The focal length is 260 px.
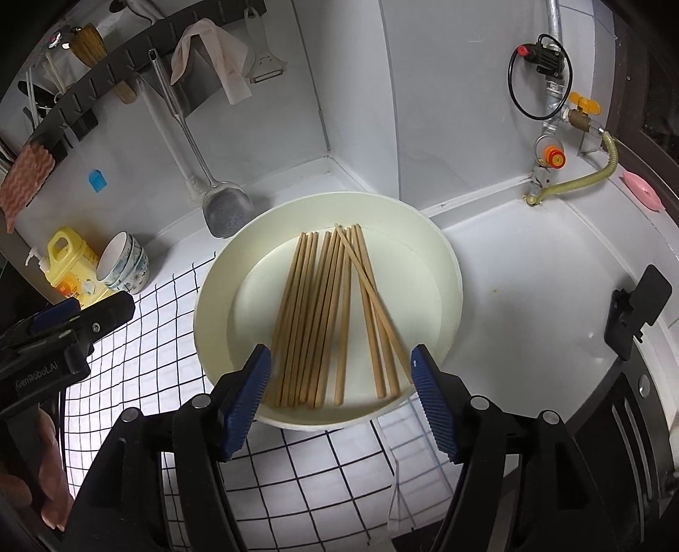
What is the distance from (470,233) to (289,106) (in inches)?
15.41

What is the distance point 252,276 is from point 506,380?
13.82 inches

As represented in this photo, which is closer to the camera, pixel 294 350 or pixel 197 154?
pixel 294 350

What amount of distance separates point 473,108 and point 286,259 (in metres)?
0.330

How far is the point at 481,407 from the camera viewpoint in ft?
0.234

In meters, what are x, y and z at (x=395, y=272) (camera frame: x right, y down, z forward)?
(0.068, -0.020, 0.315)

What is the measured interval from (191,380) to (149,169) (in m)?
0.389

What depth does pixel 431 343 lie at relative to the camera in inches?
10.10

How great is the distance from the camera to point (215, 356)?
0.253m

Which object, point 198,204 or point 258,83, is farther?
point 198,204

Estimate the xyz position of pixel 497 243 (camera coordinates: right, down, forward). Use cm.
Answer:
(23.9, -7.0, 34.3)

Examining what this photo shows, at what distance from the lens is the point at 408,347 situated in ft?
0.850

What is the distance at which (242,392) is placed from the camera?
0.277ft

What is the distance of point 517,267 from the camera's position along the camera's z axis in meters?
0.314

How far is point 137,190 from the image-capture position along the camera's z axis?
372 mm

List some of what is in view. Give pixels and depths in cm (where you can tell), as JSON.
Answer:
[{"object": "cream round basin", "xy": [446, 272], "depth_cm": 26.4}, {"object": "black clip", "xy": [637, 306]}, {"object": "black grid", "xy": [297, 476], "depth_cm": 21.9}]

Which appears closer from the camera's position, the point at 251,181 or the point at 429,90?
the point at 429,90

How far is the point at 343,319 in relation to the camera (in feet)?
0.947
